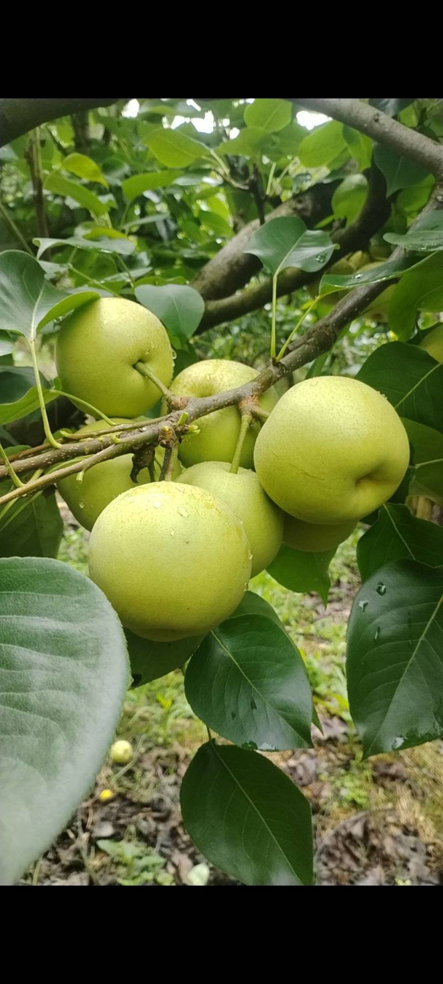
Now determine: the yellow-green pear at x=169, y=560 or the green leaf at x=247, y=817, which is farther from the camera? The green leaf.
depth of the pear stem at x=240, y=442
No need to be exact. 40cm.
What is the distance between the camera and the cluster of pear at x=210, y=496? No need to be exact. 34cm.
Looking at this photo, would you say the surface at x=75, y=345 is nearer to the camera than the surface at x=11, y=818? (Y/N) N.
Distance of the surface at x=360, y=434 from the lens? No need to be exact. 35cm.
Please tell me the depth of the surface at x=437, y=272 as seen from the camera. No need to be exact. 43cm.
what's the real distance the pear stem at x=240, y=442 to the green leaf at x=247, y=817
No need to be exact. 23cm.
